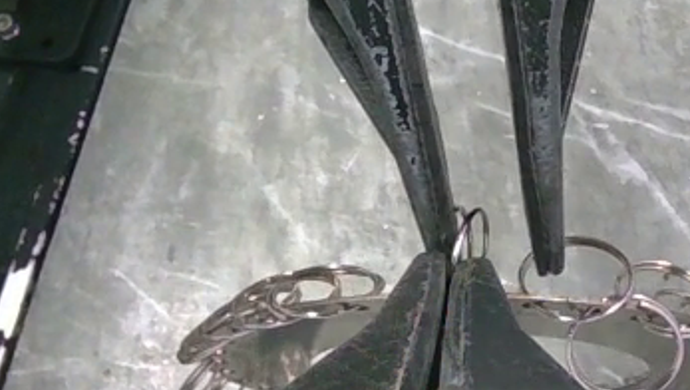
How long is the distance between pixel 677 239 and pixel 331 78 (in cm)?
18.7

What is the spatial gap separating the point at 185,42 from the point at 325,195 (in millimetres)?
116

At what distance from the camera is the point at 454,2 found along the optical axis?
0.455m

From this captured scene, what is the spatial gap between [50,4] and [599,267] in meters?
0.303

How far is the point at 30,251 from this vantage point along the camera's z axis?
0.412 meters

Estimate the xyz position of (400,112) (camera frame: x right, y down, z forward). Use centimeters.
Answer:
(1.0, -1.4, 14.6)

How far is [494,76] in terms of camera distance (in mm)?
432

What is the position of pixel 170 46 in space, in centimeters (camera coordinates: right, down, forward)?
(-8.7, -7.6, 45.8)

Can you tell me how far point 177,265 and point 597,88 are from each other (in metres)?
0.219

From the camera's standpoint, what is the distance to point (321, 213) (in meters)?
0.408

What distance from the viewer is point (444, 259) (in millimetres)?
144

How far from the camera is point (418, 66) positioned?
0.148 metres

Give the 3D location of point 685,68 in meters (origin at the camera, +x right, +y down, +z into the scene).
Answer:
(0.176, -0.066, 0.425)

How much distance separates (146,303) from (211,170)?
0.069m

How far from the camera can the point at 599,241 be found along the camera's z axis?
38.2 cm

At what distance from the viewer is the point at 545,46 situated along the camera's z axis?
14.0cm

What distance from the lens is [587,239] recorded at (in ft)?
1.260

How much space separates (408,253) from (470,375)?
11.97 inches
